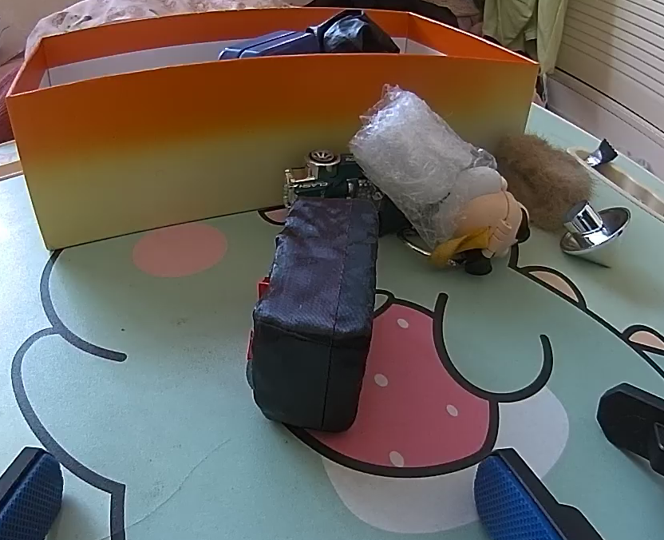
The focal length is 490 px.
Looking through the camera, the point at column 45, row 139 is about 151 millimetres away.
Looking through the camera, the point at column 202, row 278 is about 170 millimetres away.
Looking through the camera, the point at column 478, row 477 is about 111 millimetres away.
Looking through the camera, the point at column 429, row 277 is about 182 millimetres away.
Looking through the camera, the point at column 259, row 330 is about 103 millimetres away.
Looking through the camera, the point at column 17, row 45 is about 1044 millimetres away.
